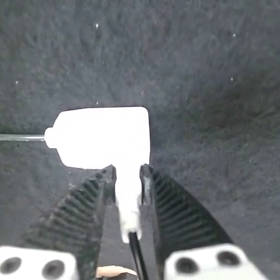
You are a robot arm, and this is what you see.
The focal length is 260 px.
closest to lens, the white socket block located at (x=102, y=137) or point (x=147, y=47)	point (x=147, y=47)
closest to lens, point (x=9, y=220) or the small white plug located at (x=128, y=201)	small white plug located at (x=128, y=201)
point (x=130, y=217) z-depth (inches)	5
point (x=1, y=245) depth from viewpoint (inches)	10
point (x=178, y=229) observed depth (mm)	89
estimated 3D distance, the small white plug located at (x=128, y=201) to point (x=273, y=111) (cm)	8
